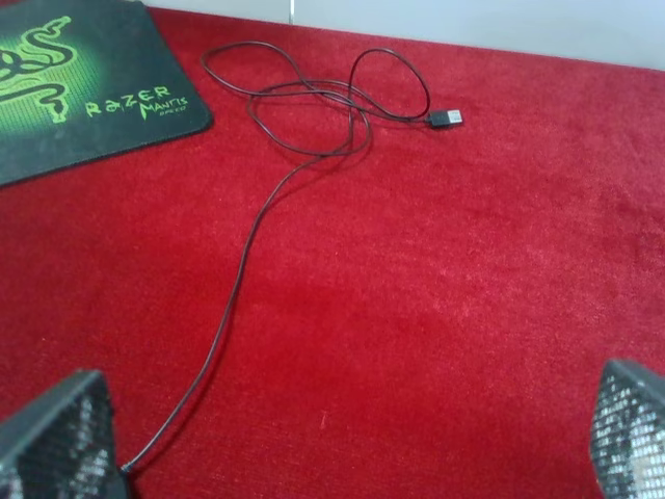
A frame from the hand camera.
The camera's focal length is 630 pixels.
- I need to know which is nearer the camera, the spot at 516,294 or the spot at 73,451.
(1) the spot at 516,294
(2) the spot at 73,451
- (2)
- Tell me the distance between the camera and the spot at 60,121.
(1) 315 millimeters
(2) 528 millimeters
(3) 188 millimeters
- (2)
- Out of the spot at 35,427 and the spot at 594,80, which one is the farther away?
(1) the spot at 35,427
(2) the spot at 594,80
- (2)
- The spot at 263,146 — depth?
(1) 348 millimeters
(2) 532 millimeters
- (2)
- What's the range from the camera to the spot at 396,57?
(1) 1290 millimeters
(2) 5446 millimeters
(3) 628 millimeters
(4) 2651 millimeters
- (3)
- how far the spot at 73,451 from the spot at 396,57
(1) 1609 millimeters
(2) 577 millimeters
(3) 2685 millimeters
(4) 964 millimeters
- (2)
